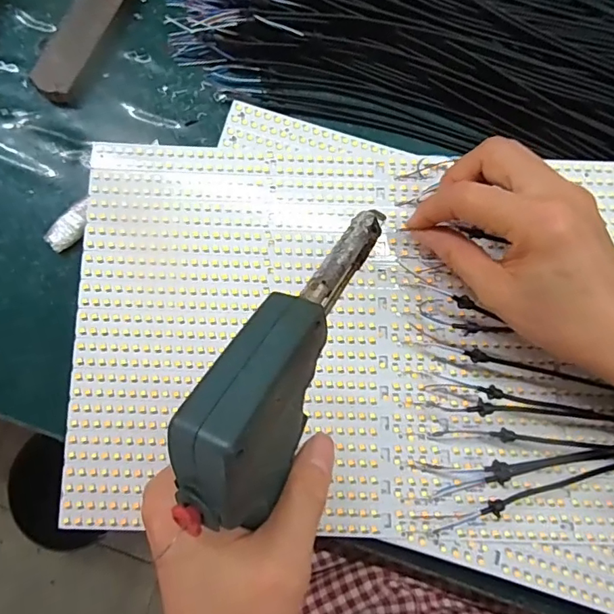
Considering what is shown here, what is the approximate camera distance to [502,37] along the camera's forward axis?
340mm

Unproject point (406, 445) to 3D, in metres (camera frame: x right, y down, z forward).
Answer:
(0.057, 0.081, 0.311)

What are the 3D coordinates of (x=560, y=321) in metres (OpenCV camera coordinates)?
(0.122, 0.005, 0.258)

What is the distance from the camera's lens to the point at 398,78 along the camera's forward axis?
1.177 ft

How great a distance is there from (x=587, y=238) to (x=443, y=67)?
0.596 feet

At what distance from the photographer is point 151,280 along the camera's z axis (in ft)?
0.973

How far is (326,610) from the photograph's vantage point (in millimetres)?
385

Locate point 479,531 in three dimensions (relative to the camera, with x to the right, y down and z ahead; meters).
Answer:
(0.097, 0.127, 0.313)

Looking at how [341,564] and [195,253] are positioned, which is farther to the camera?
[341,564]

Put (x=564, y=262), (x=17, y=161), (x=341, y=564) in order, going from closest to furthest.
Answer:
(x=564, y=262) → (x=17, y=161) → (x=341, y=564)

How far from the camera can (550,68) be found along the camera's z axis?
0.345 metres

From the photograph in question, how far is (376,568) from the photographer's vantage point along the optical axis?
1.297 feet

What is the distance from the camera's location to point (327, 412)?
30.7 cm

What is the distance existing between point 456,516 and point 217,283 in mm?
196

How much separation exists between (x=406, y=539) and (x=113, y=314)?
0.218 m

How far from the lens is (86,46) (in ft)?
1.090

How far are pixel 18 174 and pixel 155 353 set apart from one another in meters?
0.179

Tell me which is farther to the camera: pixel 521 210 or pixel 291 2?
pixel 291 2

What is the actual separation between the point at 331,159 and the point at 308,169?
0.057 ft

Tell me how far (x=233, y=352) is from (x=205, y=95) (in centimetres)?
24.3

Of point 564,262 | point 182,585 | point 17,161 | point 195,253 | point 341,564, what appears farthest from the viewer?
point 341,564

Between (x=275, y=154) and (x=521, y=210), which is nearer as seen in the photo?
(x=521, y=210)

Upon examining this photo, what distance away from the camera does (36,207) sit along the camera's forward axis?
0.331 meters
